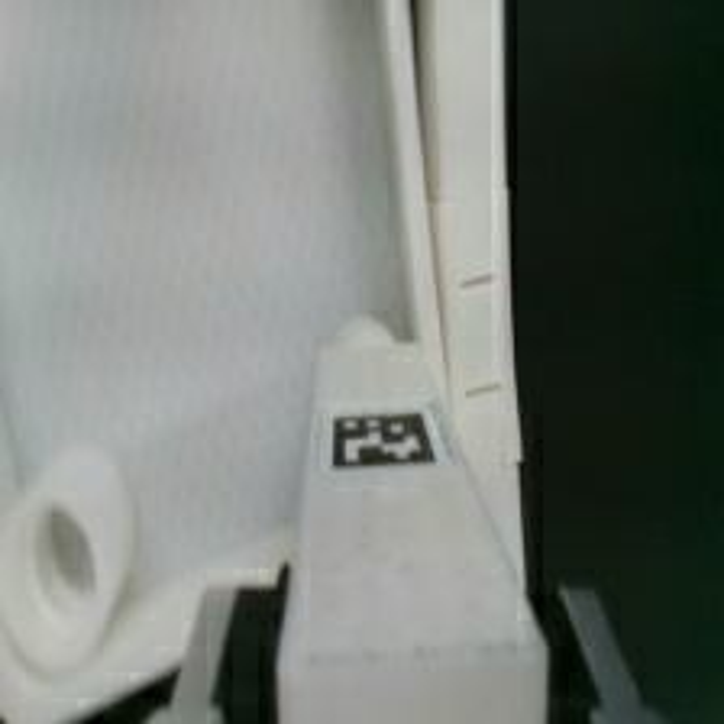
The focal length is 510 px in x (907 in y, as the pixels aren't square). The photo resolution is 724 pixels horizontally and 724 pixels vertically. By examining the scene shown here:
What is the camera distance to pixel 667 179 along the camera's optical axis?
0.631 ft

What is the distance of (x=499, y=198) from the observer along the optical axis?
6.22 inches

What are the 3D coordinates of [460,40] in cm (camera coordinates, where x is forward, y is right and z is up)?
(15.2, 2.8, 5.3)

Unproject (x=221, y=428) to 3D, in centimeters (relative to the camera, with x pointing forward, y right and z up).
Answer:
(18.6, -5.3, -1.5)

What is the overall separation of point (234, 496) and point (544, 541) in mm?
121

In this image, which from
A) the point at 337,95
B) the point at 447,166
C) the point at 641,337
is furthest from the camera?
the point at 641,337

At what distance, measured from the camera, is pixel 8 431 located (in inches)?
7.05

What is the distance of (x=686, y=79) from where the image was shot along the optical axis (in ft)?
0.620

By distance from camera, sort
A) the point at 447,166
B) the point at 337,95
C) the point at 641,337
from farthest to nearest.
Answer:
1. the point at 641,337
2. the point at 337,95
3. the point at 447,166

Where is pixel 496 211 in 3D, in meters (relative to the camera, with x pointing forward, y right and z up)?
(0.158, 0.040, 0.025)

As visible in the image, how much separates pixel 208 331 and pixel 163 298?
0.016 meters

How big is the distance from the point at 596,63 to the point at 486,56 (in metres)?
0.058

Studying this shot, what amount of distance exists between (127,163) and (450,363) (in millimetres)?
115

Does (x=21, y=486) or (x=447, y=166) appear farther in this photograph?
(x=21, y=486)

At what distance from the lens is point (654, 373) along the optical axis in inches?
7.86

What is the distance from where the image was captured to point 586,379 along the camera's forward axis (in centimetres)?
19.7

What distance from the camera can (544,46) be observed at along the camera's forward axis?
18.3 cm

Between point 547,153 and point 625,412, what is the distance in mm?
66

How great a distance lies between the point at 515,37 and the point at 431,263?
61mm

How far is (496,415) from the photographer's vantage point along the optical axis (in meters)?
0.166

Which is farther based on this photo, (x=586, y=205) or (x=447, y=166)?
(x=586, y=205)

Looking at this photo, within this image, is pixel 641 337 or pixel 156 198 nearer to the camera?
pixel 156 198

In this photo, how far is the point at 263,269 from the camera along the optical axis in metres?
0.181
